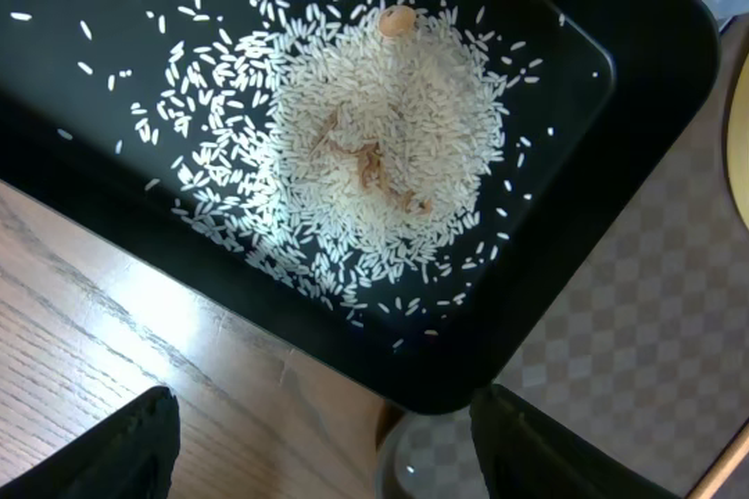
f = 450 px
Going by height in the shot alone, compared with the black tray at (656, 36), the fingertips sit lower.
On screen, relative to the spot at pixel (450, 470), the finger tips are higher.
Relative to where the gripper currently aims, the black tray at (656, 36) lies 0.133 m to the right and 0.071 m up.
